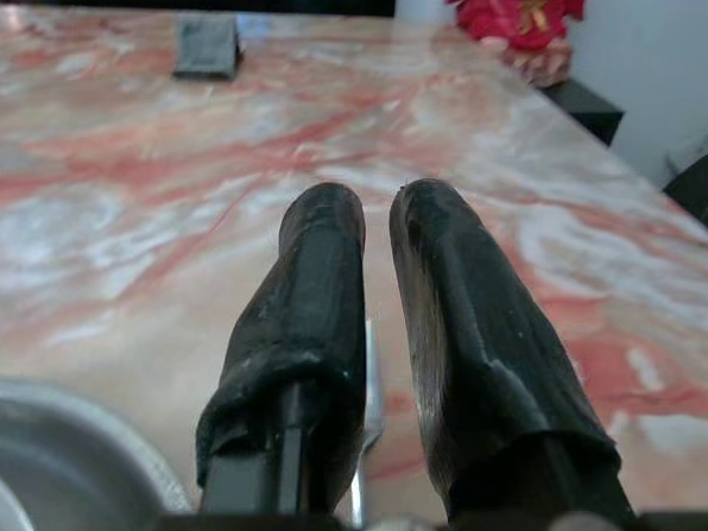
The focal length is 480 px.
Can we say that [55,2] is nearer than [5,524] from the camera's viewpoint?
No

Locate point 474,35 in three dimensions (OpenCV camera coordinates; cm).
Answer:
(25.7, -49.3, 101.4)

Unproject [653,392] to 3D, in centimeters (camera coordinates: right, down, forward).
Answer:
(13.2, 5.6, 20.9)

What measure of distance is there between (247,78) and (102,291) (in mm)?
333

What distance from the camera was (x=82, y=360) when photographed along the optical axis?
0.675 feet

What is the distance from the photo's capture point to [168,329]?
8.73 inches

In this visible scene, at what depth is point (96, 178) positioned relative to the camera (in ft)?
1.060

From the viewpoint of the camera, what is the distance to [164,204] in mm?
303

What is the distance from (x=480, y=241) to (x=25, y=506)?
0.427 feet

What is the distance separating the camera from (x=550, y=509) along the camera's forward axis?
63mm

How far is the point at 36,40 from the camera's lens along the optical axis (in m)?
0.567

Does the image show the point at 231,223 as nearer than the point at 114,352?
No

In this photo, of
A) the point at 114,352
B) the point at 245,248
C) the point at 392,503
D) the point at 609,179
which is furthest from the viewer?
the point at 609,179

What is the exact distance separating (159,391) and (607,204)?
310 mm

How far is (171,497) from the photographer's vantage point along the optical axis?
0.448ft

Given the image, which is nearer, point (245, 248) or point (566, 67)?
point (245, 248)

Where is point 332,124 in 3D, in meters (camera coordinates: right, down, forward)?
(-0.020, -0.123, 0.418)

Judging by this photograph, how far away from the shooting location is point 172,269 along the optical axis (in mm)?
255

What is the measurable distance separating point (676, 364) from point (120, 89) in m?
0.489

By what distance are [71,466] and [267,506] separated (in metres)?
0.098

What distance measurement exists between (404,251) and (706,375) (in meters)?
0.205

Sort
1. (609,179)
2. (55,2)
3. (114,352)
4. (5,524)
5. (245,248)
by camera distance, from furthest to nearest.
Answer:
(55,2), (609,179), (245,248), (114,352), (5,524)

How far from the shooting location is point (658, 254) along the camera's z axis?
293 mm
